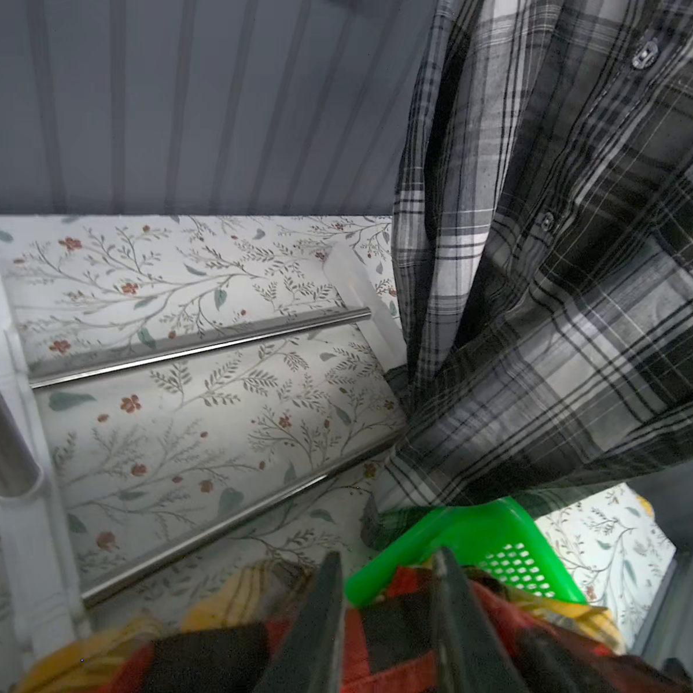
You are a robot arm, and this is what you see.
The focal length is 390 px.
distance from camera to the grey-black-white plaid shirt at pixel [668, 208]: 221 millimetres.
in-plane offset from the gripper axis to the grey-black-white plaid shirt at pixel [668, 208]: Right by 162 millimetres, then up by 54 millimetres.
